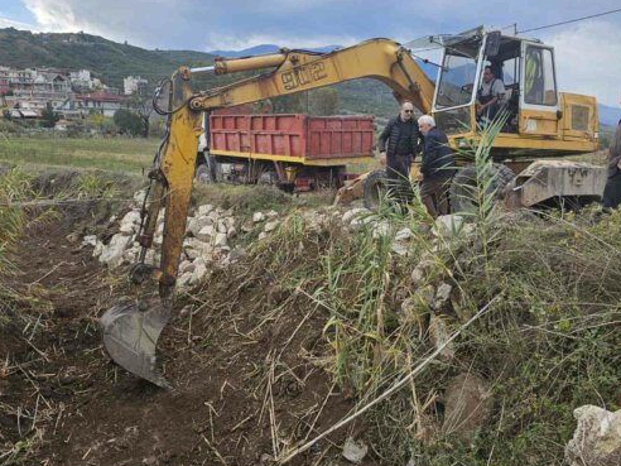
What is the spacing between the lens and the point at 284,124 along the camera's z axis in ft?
34.1

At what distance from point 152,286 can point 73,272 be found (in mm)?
2467

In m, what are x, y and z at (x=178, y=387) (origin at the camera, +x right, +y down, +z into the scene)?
(-0.99, 1.15, 4.19)

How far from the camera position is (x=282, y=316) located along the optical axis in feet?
14.9

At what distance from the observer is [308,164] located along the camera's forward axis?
10.3 m

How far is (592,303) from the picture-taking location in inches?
121

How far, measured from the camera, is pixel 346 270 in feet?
13.1

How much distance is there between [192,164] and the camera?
4.35 meters

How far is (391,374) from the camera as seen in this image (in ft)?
10.9

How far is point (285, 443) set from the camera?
11.3 feet

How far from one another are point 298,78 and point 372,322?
277 centimetres

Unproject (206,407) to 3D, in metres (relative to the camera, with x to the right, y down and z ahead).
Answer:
(-0.73, 1.22, 3.92)

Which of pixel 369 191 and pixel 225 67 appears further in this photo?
pixel 369 191

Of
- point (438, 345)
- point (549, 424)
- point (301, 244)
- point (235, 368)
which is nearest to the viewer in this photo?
point (549, 424)

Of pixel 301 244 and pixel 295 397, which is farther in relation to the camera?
pixel 301 244

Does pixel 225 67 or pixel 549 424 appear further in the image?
pixel 225 67

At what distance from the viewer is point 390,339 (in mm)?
3665

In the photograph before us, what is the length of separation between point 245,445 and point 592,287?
2332mm

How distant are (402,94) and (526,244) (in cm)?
415

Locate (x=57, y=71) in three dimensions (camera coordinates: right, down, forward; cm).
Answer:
(-3399, -2170, 7533)

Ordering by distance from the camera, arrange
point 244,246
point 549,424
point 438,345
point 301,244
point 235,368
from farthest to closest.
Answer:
point 244,246, point 301,244, point 235,368, point 438,345, point 549,424

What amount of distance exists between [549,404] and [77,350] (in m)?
3.68

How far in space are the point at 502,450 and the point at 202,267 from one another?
3.81 meters
